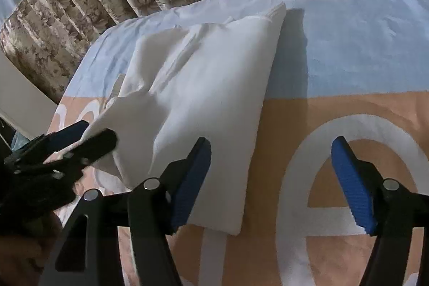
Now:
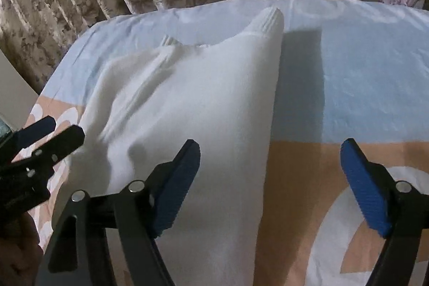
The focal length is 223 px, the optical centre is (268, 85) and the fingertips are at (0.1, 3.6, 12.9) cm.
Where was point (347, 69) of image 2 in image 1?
[316, 40]
